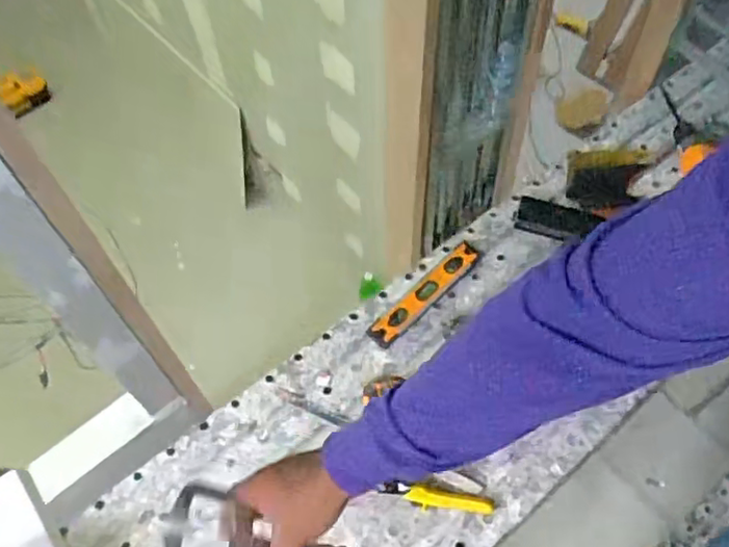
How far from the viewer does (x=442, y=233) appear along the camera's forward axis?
2.21 m

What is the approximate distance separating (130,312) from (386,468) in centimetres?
83.0

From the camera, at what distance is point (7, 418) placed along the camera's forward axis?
227.4cm

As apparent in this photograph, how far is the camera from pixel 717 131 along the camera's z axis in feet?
3.86

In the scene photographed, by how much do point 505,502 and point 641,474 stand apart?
1.99 meters

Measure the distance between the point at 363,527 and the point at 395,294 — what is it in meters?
0.34

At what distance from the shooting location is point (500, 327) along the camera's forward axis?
1.484 feet

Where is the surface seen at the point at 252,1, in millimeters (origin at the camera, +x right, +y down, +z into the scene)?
(-343, -842, 2152)

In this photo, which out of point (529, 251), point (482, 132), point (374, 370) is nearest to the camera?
point (374, 370)

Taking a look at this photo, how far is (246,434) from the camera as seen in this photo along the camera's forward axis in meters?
0.92

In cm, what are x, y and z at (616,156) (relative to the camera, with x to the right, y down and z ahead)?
(42.2, -19.6, 109.7)

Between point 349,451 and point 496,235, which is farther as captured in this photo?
point 496,235

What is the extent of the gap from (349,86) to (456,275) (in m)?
1.32

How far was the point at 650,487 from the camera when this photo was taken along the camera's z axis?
2546mm

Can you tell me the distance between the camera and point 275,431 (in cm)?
91.0

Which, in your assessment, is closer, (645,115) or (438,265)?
(438,265)

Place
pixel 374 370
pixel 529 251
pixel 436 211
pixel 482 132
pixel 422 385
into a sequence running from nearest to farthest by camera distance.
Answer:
pixel 422 385 → pixel 374 370 → pixel 529 251 → pixel 482 132 → pixel 436 211

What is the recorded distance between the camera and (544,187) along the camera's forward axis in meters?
1.12

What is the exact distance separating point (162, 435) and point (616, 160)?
3.592ft

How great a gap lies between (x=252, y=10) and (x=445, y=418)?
199.3 cm

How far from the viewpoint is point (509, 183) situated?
217.2 centimetres

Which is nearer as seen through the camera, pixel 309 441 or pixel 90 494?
pixel 309 441

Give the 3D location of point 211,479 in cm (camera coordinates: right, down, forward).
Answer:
(-19.9, 27.2, 89.3)
